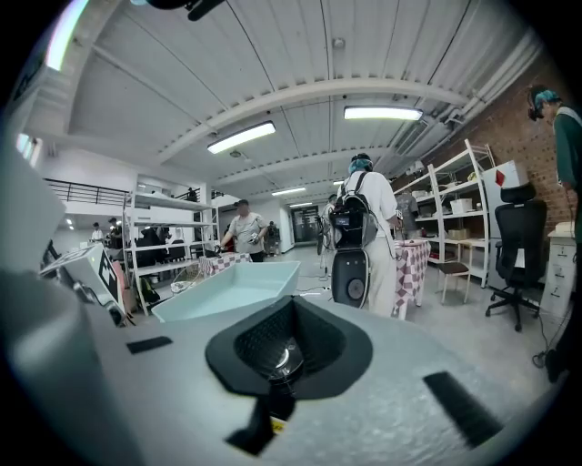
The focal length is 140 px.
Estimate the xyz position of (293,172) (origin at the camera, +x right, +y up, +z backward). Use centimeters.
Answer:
(-0.6, 177.6, -414.5)

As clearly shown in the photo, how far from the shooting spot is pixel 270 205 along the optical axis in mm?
5476

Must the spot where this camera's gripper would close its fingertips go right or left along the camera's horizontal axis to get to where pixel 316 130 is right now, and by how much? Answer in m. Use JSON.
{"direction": "right", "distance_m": 0.448}

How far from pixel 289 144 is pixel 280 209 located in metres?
2.972

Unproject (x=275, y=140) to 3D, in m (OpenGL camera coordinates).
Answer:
(-0.362, 1.830, -2.558)

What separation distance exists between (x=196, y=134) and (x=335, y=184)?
14.014ft

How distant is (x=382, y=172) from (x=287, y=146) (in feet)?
11.977

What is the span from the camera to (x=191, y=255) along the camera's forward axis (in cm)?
399.4

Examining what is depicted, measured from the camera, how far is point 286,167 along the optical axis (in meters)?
3.469

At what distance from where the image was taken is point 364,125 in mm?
2130

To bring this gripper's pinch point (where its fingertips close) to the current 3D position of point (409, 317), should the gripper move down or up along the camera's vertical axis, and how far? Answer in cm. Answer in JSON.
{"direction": "down", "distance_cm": 90.2}

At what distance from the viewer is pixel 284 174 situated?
4.194 metres

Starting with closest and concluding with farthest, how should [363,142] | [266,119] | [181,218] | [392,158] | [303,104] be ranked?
[303,104] < [266,119] < [363,142] < [392,158] < [181,218]

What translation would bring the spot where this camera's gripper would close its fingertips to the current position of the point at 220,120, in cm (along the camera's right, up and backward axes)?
(-106.6, 164.8, -146.8)

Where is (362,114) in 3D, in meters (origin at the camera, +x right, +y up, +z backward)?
(0.941, 1.568, -1.440)

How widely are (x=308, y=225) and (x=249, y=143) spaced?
12.396 feet

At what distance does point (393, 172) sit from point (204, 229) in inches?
256.18

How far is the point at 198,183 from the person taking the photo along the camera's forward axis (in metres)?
3.362

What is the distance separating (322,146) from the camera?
290.7cm

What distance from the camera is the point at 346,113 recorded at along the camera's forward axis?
1.451 metres

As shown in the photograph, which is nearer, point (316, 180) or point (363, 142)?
point (363, 142)

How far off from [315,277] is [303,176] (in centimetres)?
328.5

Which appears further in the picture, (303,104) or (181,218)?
(181,218)

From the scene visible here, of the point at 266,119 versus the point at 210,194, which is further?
the point at 210,194

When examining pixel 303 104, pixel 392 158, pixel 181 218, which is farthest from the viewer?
pixel 181 218

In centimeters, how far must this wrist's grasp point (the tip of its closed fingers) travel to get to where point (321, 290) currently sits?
234.1

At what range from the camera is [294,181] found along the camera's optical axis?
489.2 cm
